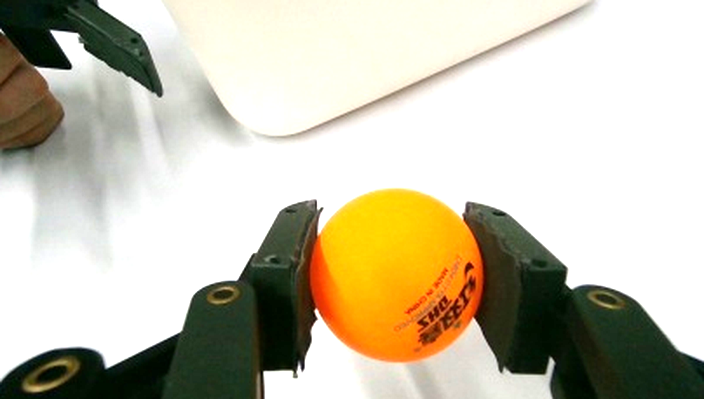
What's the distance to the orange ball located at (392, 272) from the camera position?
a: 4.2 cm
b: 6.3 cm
b

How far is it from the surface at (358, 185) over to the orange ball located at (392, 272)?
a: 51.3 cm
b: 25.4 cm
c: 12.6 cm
c

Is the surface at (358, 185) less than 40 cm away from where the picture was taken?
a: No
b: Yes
b

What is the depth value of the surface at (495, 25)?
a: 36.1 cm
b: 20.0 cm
b

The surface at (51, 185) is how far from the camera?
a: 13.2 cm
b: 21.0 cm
b

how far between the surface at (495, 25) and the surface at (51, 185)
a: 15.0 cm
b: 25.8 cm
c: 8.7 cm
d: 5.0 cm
b

